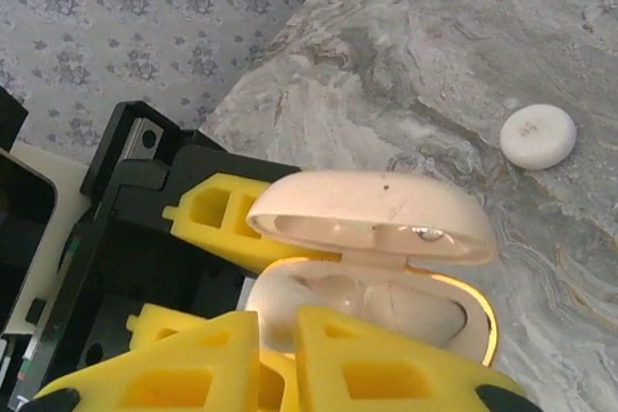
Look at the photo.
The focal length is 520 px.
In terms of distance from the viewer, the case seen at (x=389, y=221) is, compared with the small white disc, closer.
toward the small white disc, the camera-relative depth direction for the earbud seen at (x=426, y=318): farther
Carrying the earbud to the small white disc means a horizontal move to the right in the frame.
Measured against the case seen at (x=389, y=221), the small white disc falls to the right in the image.
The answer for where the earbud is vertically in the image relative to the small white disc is down.
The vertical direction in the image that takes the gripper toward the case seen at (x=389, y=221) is up.
